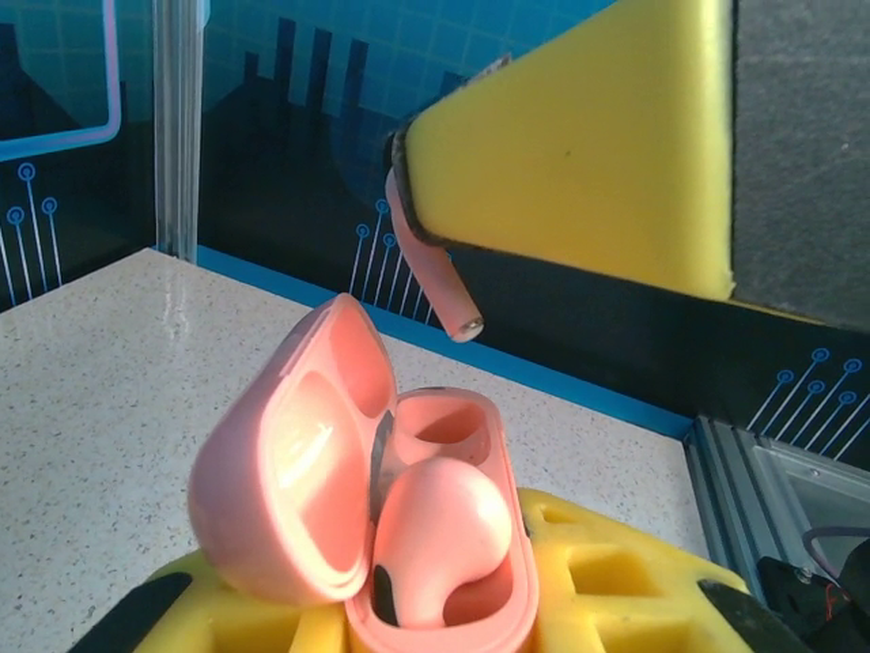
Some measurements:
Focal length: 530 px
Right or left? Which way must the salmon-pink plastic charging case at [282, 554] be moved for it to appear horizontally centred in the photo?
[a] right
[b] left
a
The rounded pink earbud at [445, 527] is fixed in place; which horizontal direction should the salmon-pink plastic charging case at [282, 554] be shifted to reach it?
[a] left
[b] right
b
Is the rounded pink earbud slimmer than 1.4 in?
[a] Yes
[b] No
a
